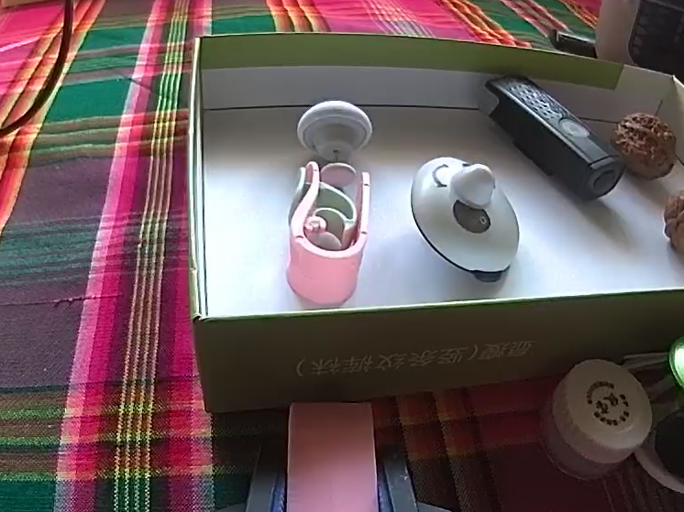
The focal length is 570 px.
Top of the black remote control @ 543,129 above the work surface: 0.03 m
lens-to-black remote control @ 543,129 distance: 0.20 m
